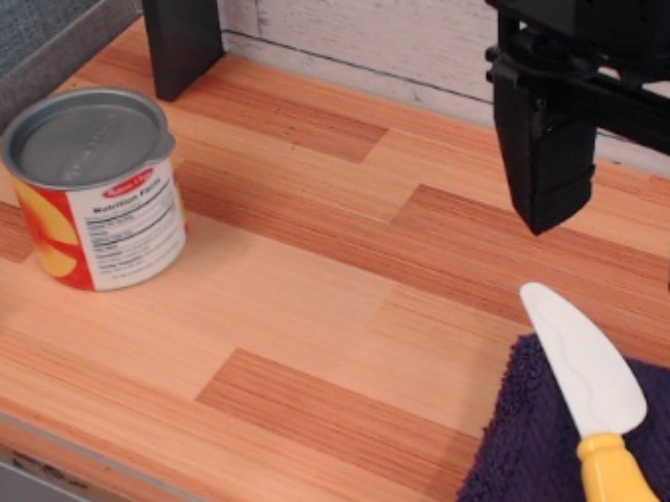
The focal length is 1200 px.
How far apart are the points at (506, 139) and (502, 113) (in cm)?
0.8
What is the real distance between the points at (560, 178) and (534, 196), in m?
0.01
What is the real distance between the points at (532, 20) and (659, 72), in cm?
4.3
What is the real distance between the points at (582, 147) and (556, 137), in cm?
1.2
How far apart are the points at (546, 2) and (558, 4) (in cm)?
0.3
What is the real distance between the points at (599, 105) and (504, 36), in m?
0.04
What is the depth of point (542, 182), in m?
0.34
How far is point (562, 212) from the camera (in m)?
0.35
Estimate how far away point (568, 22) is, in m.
0.31
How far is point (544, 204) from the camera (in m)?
0.35
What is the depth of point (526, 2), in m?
0.32
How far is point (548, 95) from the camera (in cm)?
32.6
